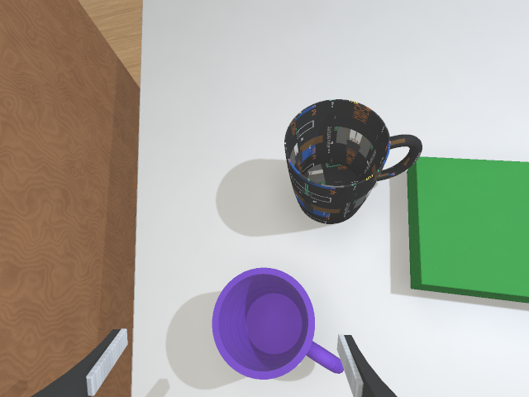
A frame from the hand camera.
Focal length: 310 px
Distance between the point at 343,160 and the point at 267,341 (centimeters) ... 19.3
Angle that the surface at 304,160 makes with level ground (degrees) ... 85
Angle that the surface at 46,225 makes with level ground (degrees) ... 90
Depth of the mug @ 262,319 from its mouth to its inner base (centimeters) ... 7.2
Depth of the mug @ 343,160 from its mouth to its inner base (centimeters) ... 9.4
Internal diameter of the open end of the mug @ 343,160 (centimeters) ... 7.7
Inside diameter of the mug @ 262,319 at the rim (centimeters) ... 6.4
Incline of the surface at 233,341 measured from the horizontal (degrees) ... 86
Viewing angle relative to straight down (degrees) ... 24
